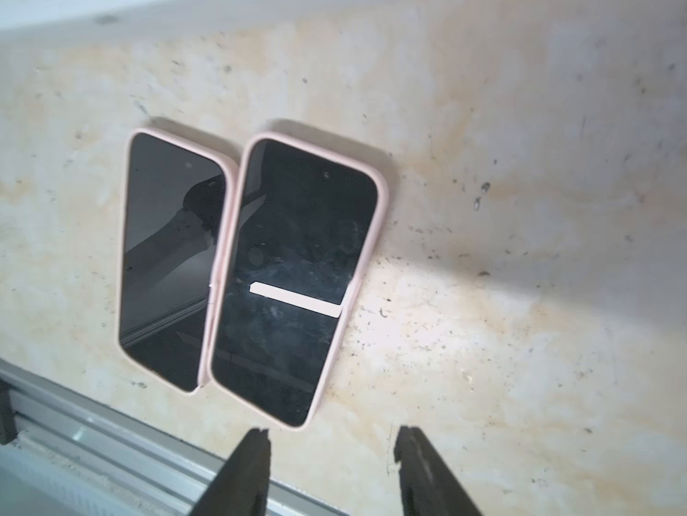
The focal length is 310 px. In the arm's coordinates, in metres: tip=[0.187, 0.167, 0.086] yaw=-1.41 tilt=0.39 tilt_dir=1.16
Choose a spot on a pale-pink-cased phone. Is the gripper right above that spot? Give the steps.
Pale-pink-cased phone: at (319, 152)
Spot straight below the gripper: (382, 323)
Gap right in the picture ≈ -0.031 m
Gap up in the picture ≈ 0.079 m
Picture right, in the arm's axes = (cos(yaw), sin(yaw)) = (cos(-1.41), sin(-1.41)) = (0.160, -0.987)
Picture up, in the arm's axes = (-sin(yaw), cos(yaw)) = (0.987, 0.160)
Move = gap right × picture right + gap up × picture up = -0.031 × (0.160, -0.987) + 0.079 × (0.987, 0.160) = (0.073, 0.043) m
New position = tip + move = (0.187, 0.167) + (0.073, 0.043) = (0.260, 0.210) m
Length of the move = √(0.073² + 0.043²) = 0.085 m
Lined up (within 0.02 m)? 0.085 ≥ 0.02, so no
